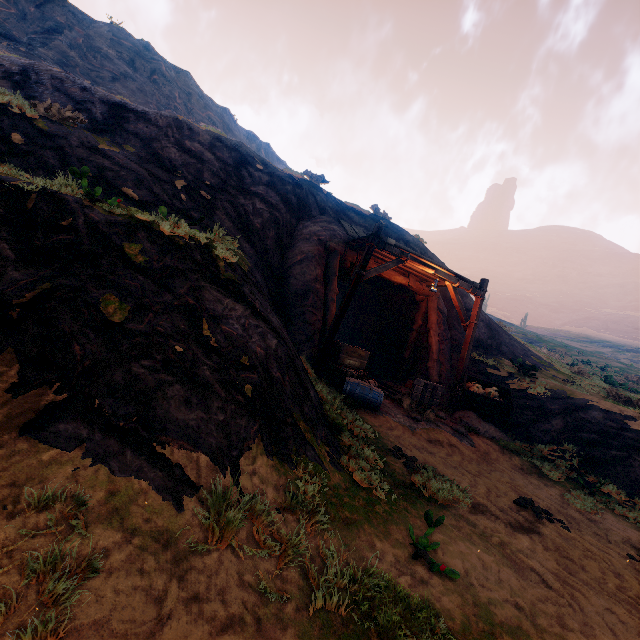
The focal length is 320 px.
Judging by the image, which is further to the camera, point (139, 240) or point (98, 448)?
point (139, 240)

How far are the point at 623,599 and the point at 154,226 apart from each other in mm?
7955

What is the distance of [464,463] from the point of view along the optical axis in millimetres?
6934

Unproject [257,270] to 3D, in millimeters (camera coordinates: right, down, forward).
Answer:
(-1782, -1412, 9125)

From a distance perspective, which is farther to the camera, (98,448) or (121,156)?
(121,156)

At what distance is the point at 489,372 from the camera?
12.5m

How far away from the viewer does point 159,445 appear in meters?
2.76

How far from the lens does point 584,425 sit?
9.48 m

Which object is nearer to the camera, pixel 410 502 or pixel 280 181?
pixel 410 502

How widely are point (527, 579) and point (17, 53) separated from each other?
33.0 meters

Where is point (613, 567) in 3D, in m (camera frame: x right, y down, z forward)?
(4.04, 3.41, 4.41)

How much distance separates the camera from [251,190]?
38.0ft

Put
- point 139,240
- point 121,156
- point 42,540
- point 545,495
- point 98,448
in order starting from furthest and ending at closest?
point 121,156, point 545,495, point 139,240, point 98,448, point 42,540

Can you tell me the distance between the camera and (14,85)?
1063cm

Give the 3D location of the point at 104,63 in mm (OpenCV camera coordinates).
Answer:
(-17836, -21229, 26484)

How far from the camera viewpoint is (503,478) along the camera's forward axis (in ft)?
22.2

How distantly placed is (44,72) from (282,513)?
1733cm

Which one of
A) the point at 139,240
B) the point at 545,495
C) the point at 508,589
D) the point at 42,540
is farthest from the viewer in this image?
the point at 545,495

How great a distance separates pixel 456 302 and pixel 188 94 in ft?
116

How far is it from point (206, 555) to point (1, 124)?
34.4 feet

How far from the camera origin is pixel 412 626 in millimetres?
2303

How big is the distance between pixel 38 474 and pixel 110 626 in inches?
45.0

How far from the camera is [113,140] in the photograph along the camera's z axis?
1041 cm
